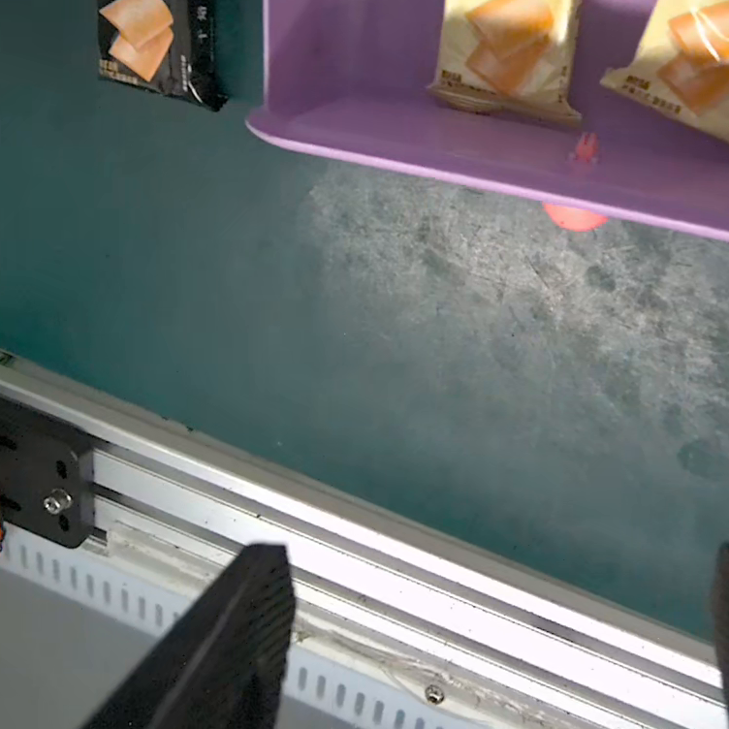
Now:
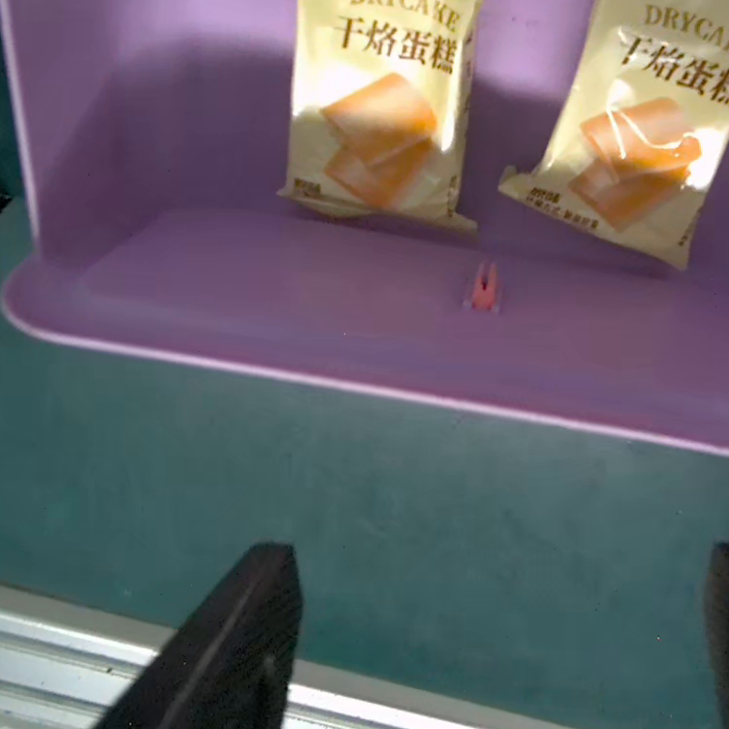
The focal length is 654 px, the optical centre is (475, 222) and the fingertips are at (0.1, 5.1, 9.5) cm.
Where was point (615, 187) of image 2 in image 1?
[696, 77]
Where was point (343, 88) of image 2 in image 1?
out of view
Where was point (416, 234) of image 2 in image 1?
[533, 122]
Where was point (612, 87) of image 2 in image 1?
out of view
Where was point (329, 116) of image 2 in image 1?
[471, 19]
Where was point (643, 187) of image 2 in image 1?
[718, 76]
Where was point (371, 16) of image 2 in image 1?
out of view
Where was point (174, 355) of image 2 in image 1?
[362, 158]
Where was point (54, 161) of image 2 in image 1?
[280, 42]
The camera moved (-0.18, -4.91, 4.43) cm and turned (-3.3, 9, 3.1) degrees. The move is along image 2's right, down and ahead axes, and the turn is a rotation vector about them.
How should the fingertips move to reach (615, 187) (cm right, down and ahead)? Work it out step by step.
Match in image 1: (696, 77)
Lens distortion: small
With the camera's turn undone = (696, 77) rotated by (3.3, -9, -3.1) degrees = (580, 34)
Disparity in y = 34 - 187 = -153 px
Pixels from centre = 34 - 222 = -188 px
Depth = (focal length * move down - pixels from centre * move ahead) / disparity = (654 * (-4.91) - (-188) * 4.43) / (-153) = (-3211.14 - (-832.84)) / (-153) = -2378.3 / (-153) = 15.5 cm
Right of the camera = (x - centre x) * depth / focal length = (615 - 475) * 15.5 / 654 = 3.3 cm
Down from the camera = (y - centre y) * depth / focal length = (187 - 222) * 15.5 / 654 = -0.8 cm
From the fingertips = (right, down, depth) - fingertips = (3.3, -0.8, 15.5) - (0.1, 5.1, 9.5) = (3.2, -5.9, 6.0) cm
Between the fingers? no
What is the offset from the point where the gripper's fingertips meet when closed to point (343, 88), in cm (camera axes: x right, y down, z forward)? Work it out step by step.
Match in image 1: out of view, so can't triangulate
Estimated depth ~ 16.0 cm
Right of the camera ~ -3.2 cm
Down from the camera ~ -3.1 cm
From the fingertips = (right, down, depth) - fingertips = (-3.2, -3.1, 16.0) - (0.1, 5.1, 9.5) = (-3.3, -8.2, 6.5) cm
Between the fingers? no
